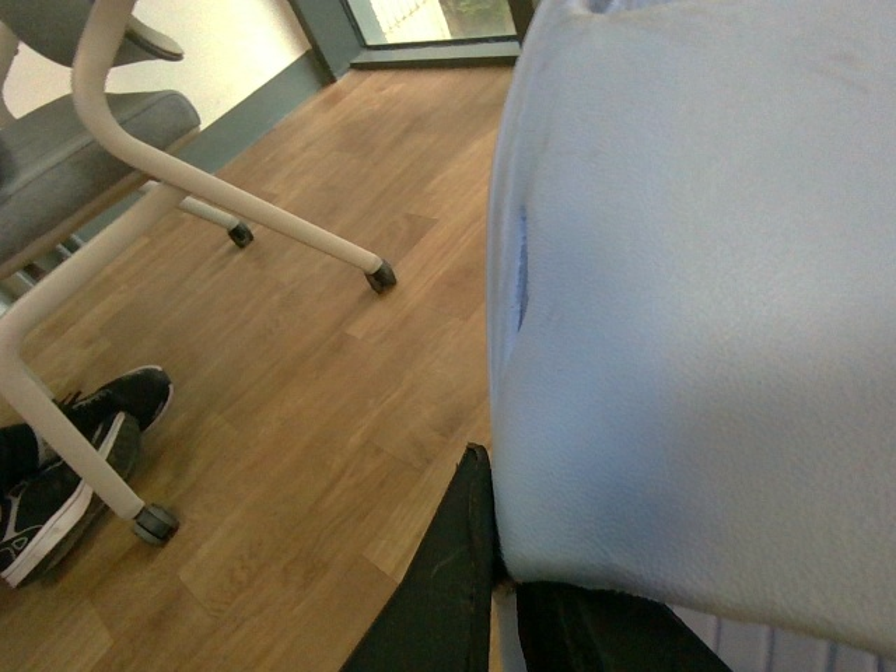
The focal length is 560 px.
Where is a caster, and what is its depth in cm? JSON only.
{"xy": [157, 525], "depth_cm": 73.7}
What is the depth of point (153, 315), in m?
1.16
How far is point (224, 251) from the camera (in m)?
1.26
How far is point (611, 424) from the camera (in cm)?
6.6
